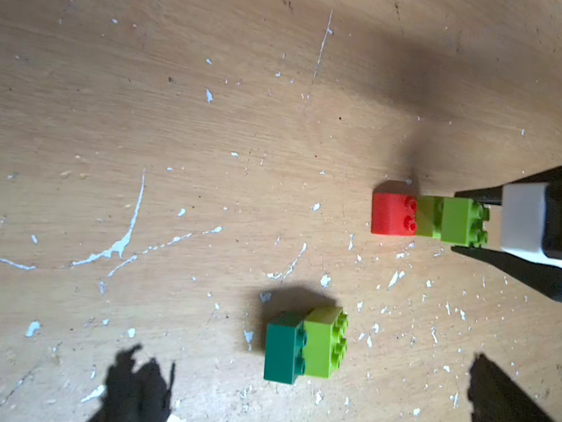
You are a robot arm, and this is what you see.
**The gripper needs to line up with the lime green brick near [325, 321]; what side-to-side move does that take, in meters? Answer in JSON. Use signs: + is right.**
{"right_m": 0.010}

**Compute the distance along the gripper's forward axis from the finger tips to the lime green brick near [325, 321]. In meters, please. Answer in JSON.**
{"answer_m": 0.118}

